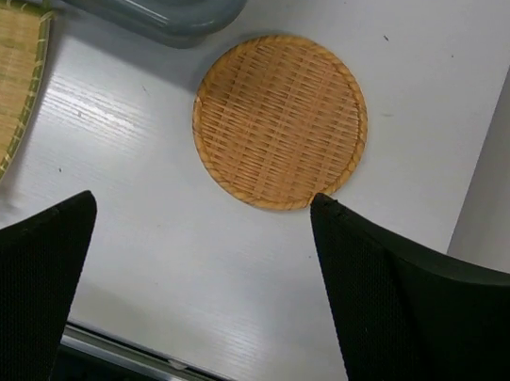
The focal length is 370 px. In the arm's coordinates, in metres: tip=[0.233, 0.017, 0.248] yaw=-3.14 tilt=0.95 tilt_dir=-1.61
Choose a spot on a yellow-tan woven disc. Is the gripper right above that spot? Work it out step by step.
Yellow-tan woven disc: pixel (280, 117)
Spot straight below the gripper: (198, 189)
Error right in the image: about 0.083 m
Error up in the image: about 0.074 m
Image right, in the arm's axes = (cos(yaw), sin(yaw)) = (cos(-3.14), sin(-3.14)) = (-1.000, -0.002)
Image up, in the arm's axes = (-sin(yaw), cos(yaw)) = (0.002, -1.000)
Move = error right * image right + error up * image up = 0.083 * (-1.000, -0.002) + 0.074 * (0.002, -1.000) = (-0.083, -0.074) m
Target = tip + move = (0.233, 0.017) + (-0.083, -0.074) = (0.150, -0.057) m
Distance to move = sqrt((-0.083)^2 + (-0.074)^2) = 0.111 m
Lined up (within 0.02 m)? 0.111 >= 0.02, so no
